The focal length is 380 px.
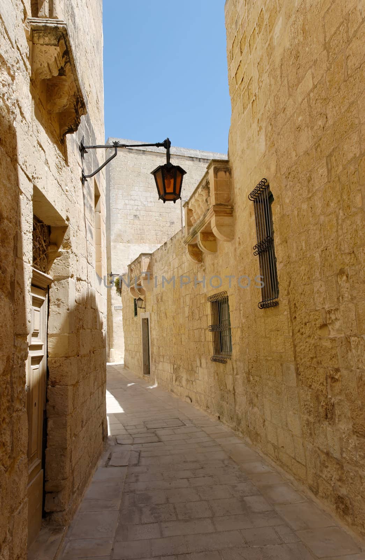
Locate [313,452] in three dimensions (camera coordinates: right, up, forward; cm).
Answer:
(105, -137, 305)

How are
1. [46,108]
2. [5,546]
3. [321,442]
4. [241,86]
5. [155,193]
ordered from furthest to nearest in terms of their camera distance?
[155,193]
[241,86]
[321,442]
[46,108]
[5,546]

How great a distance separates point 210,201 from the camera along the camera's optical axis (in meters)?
5.53

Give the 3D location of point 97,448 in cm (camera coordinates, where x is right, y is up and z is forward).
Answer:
(-90, -179, 406)

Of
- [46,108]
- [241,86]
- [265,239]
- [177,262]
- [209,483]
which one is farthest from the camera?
[177,262]

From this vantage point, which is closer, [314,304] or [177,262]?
[314,304]

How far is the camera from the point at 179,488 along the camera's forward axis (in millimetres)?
3400

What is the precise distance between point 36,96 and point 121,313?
1506cm

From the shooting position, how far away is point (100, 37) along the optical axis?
5453 mm

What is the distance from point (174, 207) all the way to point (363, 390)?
16.6 m

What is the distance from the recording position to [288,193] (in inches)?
134

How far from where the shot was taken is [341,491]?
8.63ft

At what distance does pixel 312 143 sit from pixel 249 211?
171 centimetres

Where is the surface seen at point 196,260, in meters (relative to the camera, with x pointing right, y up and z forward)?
(0.25, 0.34, 6.79)

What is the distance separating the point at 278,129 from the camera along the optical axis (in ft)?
11.9

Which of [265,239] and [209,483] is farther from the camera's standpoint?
[265,239]

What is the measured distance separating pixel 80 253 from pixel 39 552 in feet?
6.96

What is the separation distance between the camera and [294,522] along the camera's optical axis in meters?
2.68

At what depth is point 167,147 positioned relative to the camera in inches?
157

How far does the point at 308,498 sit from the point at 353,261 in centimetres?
194

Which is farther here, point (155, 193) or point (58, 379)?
point (155, 193)

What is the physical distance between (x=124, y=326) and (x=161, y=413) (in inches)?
332

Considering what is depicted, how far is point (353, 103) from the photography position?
2.41m
